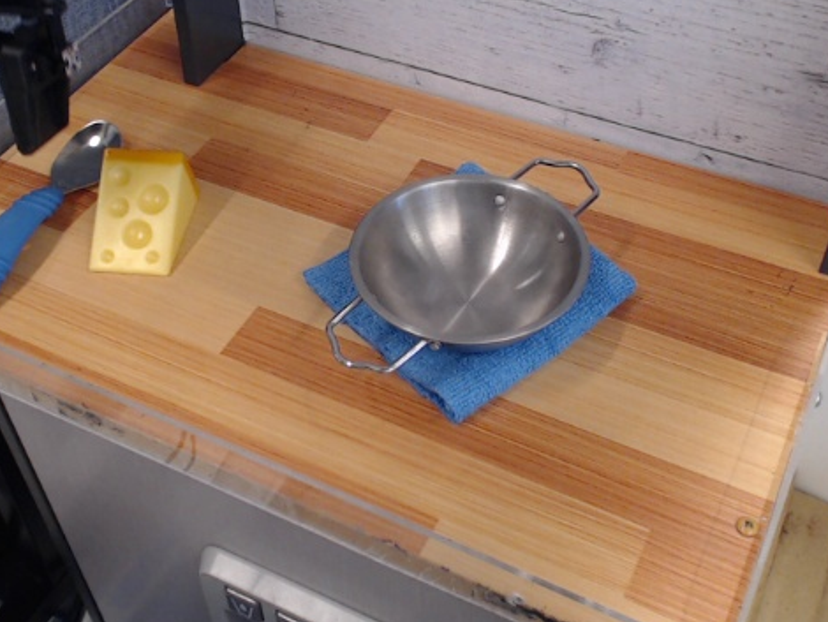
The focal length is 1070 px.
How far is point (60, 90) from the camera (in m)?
0.451
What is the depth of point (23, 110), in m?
0.432
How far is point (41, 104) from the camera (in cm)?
44.6
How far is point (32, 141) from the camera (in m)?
0.443
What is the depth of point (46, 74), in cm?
43.1
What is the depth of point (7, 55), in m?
0.417
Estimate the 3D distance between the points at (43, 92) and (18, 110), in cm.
1.6
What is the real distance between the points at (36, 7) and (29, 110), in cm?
4.3
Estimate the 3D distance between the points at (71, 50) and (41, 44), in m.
0.011
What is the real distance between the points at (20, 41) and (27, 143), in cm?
4.5
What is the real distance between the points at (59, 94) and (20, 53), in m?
0.038
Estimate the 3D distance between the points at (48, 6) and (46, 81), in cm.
3.3
